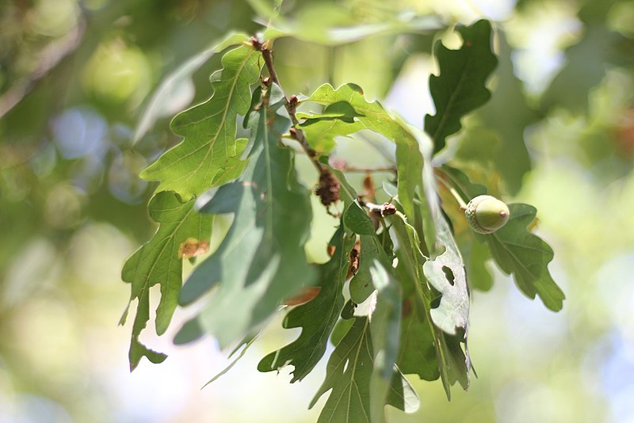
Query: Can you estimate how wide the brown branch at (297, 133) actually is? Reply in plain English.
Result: roughly 5 millimetres
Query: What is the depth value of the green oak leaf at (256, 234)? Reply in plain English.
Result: 343 millimetres.
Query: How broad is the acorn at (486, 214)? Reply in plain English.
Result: About 15 millimetres across.
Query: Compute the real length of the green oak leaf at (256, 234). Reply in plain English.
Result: Roughly 87 millimetres.
